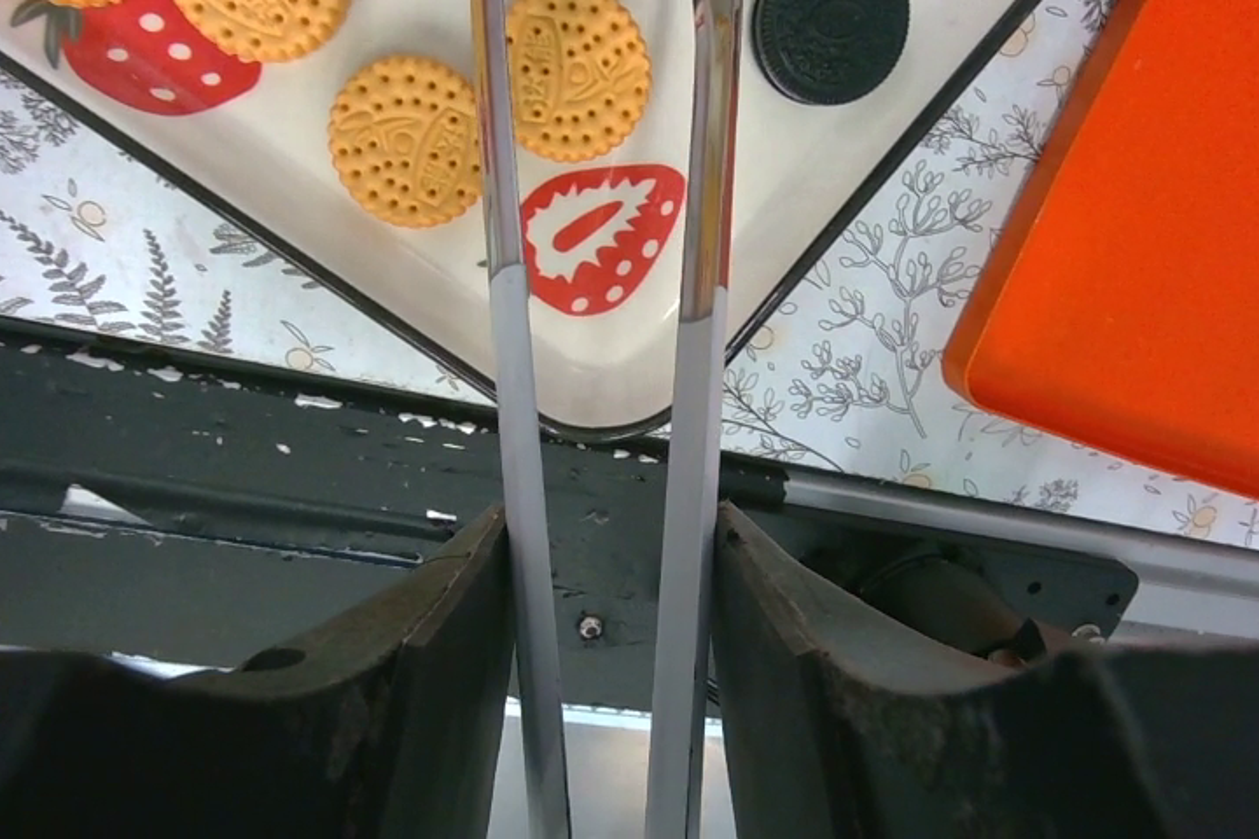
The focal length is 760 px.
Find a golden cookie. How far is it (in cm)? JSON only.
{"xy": [401, 130], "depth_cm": 21.9}
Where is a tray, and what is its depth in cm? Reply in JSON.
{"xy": [242, 152], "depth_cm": 22.5}
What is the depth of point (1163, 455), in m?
0.306
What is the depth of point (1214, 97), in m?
0.254
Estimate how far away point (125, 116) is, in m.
0.212
